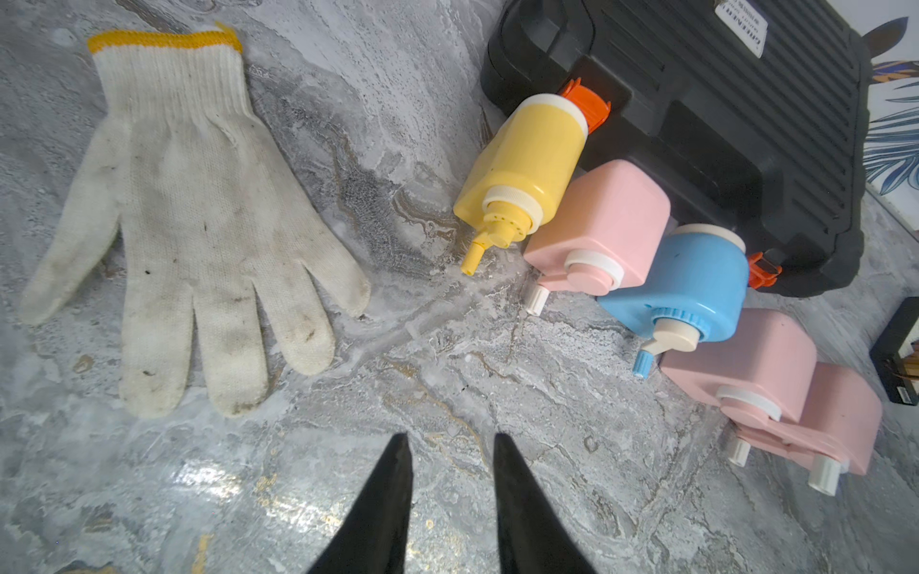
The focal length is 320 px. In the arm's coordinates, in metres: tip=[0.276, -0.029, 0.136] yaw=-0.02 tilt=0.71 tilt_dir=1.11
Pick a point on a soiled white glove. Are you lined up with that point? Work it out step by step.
Soiled white glove: pixel (199, 214)
Where the gripper would land, going straight down: (387, 384)
Error right in the image ≈ -0.110 m
Error up in the image ≈ 0.095 m
Image right, in the arm's axes = (cos(yaw), sin(yaw)) = (cos(-0.02), sin(-0.02)) = (1.000, -0.020)
Image up, in the arm's axes = (-sin(yaw), cos(yaw)) = (0.020, 1.000)
Move = error right × image right + error up × image up = -0.110 × (1.000, -0.020) + 0.095 × (0.020, 1.000) = (-0.108, 0.097) m
New position = tip + move = (0.276, -0.029) + (-0.108, 0.097) = (0.168, 0.068) m
Distance to move = √((-0.108)² + 0.097²) = 0.145 m
Lined up (within 0.02 m)? 0.145 ≥ 0.02, so no
